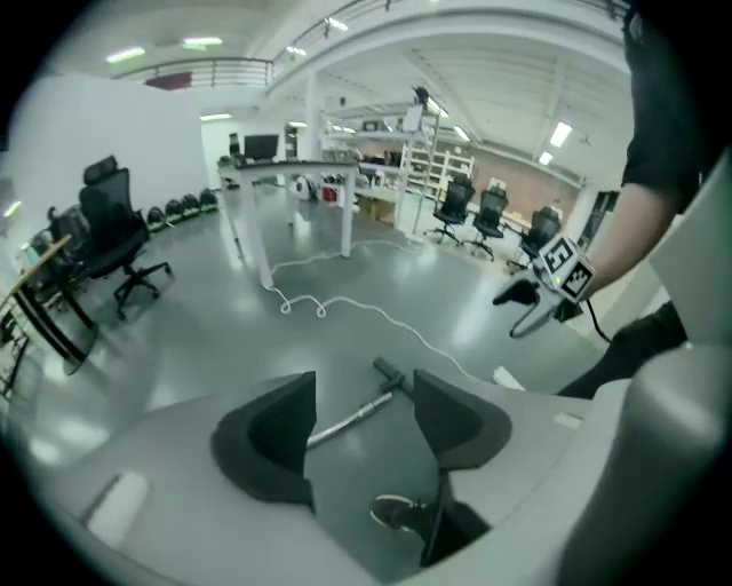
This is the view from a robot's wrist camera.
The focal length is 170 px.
**Question:** How far back is the point at x=395, y=179 relative to the point at x=327, y=251, as seen by the camera, in inches? Leave out the unit.
**Answer:** 53

**Question:** Which object, the point at x=413, y=366 or the point at x=430, y=315, has more distance to the camera?
**Answer:** point at x=430, y=315

**Question:** Would you say the point at x=356, y=412 is behind the point at x=300, y=315, depth-wise, from the camera's view? Reply YES or NO.
**Answer:** NO

**Question:** Where along the depth axis is the point at x=370, y=185, counting from the camera, in inches? Leave out the unit.
**Answer:** 104

**Question:** how far between the point at x=413, y=366 and the point at x=395, y=179
I need it in inches. Leave out the unit.
**Answer:** 130

